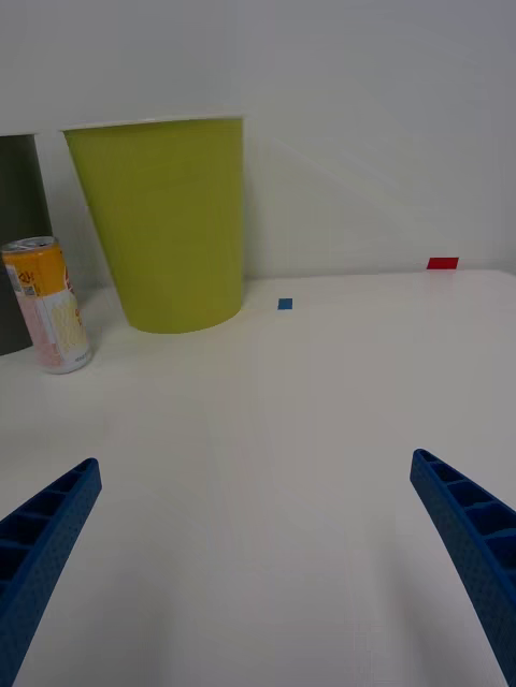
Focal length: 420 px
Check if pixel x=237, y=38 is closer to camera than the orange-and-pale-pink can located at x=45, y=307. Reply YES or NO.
NO.
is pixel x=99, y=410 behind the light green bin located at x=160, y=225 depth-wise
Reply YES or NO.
NO.
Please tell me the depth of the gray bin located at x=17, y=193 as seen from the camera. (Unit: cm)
44.3 centimetres.
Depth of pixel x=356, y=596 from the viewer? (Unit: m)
0.218 metres.
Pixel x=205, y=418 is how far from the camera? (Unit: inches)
14.2 inches.
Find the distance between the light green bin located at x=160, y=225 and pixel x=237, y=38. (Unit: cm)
27.6 centimetres.
